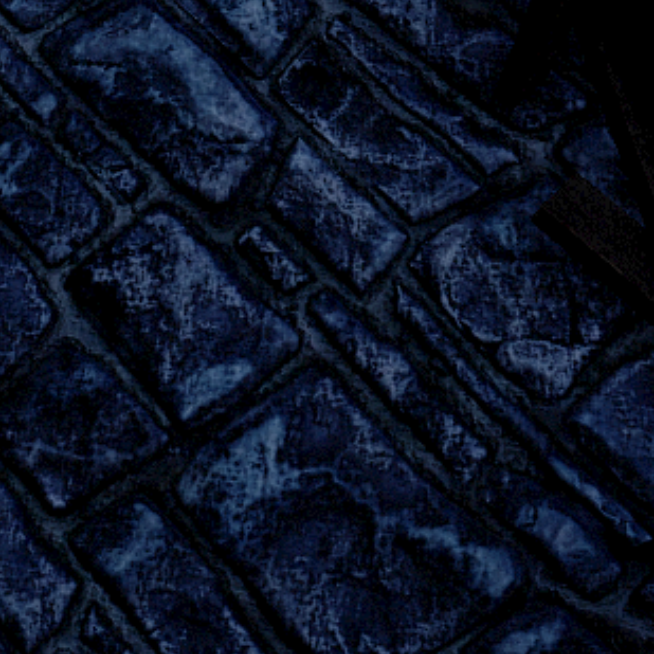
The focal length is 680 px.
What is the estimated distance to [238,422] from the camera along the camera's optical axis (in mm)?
2645

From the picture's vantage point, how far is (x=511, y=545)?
2.54 meters

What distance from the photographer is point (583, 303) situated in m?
2.74

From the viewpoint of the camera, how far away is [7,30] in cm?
308

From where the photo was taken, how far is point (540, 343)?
8.89ft

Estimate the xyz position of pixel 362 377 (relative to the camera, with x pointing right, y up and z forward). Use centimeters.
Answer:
(12, -21, 269)

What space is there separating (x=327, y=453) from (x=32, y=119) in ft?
6.51

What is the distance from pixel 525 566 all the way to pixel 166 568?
52.3 inches

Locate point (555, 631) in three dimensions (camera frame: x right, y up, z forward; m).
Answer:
(0.79, -1.08, 2.47)

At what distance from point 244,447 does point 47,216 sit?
134cm

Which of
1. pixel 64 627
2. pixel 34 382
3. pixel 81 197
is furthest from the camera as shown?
pixel 81 197

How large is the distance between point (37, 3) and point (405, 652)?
10.6 ft

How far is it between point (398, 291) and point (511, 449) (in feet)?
2.40

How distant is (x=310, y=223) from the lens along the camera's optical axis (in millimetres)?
2837

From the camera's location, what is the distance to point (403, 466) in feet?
8.54

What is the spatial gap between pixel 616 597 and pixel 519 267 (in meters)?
1.24

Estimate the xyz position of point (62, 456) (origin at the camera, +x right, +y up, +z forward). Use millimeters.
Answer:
(-1089, -535, 2616)

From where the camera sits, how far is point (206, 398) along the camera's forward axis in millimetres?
2668

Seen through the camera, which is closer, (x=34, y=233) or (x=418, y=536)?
(x=418, y=536)

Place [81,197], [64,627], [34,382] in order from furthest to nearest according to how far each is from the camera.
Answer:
[81,197], [34,382], [64,627]

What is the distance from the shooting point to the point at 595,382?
268 centimetres

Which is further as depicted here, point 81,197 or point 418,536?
point 81,197

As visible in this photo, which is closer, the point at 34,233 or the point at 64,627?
the point at 64,627
